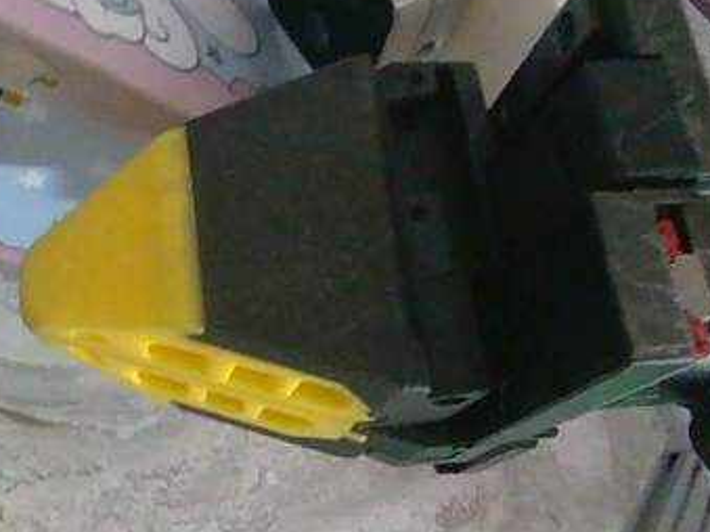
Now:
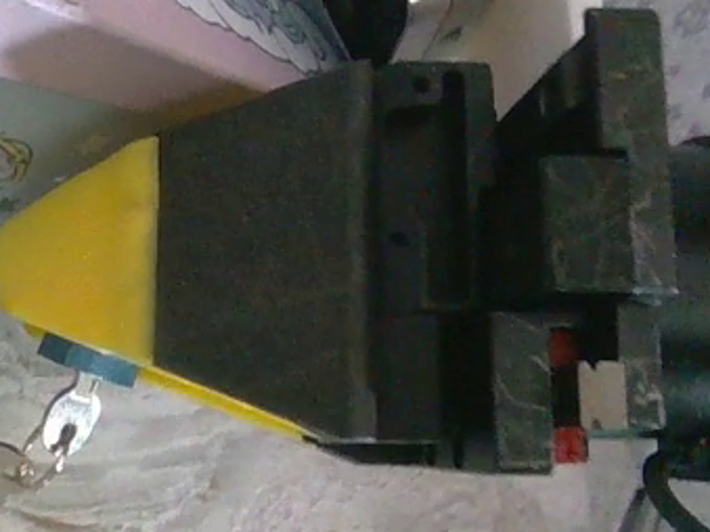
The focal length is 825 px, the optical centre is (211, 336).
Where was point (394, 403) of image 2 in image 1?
moved
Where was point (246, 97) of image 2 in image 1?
moved
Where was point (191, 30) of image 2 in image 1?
moved
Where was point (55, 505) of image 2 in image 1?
[26, 401]
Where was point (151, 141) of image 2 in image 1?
moved
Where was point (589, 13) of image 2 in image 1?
moved
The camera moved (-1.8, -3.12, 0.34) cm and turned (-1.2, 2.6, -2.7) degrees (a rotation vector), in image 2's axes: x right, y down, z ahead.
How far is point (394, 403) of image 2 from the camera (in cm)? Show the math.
Same point in image 1: it moved, so can't triangulate
Depth ≈ 12.2 cm
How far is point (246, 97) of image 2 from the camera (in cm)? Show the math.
Same point in image 1: it moved, so can't triangulate
Depth ≈ 13.6 cm
